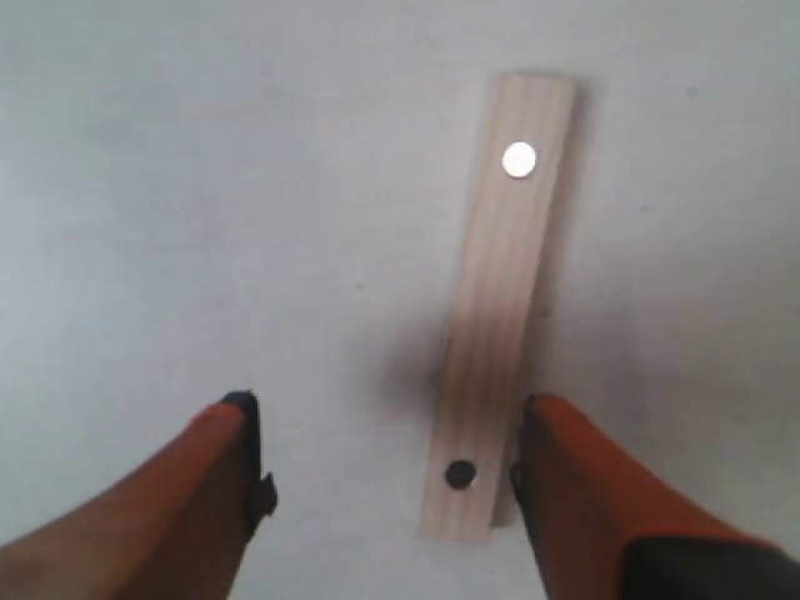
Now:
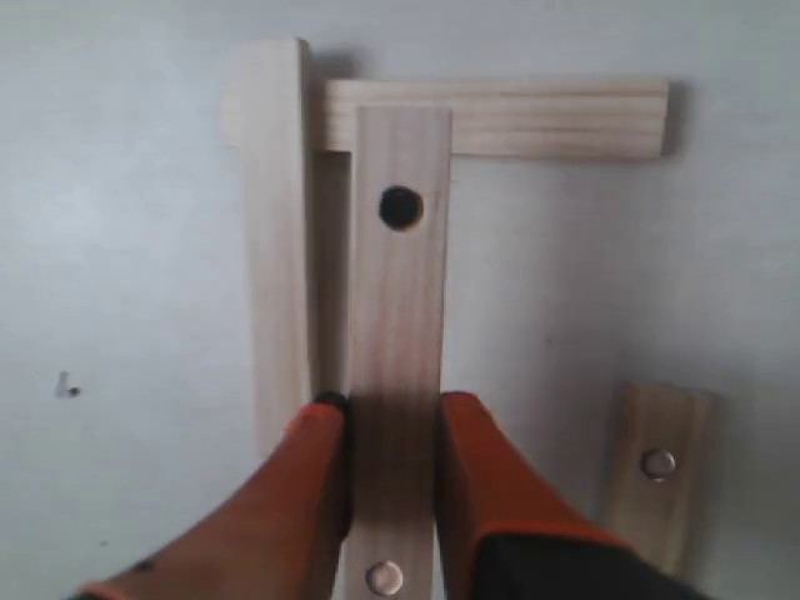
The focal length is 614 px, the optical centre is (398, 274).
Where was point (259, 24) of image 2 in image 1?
out of view
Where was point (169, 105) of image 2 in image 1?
out of view
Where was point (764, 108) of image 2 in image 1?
out of view
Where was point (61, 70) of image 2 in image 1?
out of view
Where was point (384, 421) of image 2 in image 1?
on the gripper
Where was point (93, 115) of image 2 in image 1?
out of view
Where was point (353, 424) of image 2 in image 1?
on the gripper
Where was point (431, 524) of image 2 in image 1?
on the gripper
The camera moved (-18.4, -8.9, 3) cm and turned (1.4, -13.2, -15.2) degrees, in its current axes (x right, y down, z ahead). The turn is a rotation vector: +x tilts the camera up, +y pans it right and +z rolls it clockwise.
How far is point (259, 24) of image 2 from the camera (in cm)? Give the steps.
In image 1: out of view, so can't triangulate
Depth by eye ≈ 16.3 cm
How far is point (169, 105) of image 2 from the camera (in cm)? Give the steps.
In image 1: out of view, so can't triangulate
Depth by eye ≈ 17.1 cm
